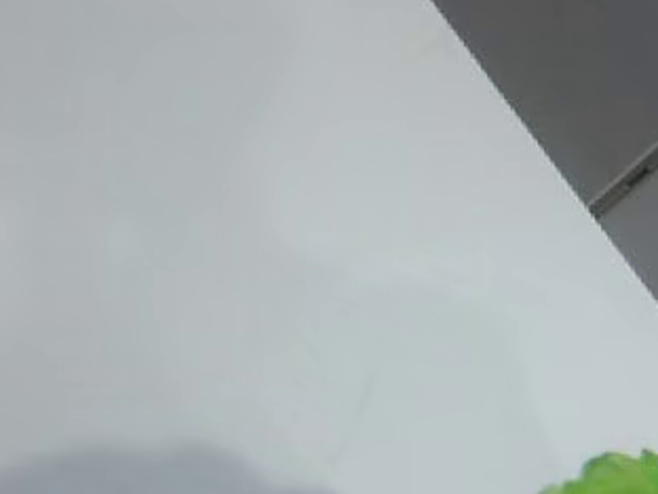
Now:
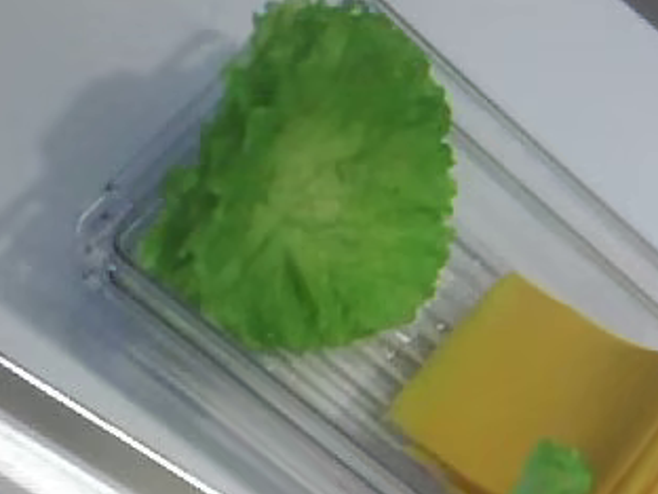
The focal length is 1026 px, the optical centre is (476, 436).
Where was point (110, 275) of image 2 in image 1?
out of view
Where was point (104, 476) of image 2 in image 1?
out of view
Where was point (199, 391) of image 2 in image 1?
out of view
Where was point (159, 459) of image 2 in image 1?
out of view
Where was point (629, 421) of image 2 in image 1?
out of view
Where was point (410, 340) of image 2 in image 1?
out of view
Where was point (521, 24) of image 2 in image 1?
out of view
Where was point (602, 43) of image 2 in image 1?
out of view
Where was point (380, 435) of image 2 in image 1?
out of view
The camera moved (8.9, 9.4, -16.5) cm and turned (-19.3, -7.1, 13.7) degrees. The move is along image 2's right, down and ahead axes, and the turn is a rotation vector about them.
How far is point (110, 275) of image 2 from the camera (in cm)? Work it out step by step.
Match in image 1: out of view, so can't triangulate
Estimated depth: about 30.9 cm
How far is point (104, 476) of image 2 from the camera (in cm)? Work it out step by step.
Match in image 1: out of view, so can't triangulate
Estimated depth: about 35.0 cm
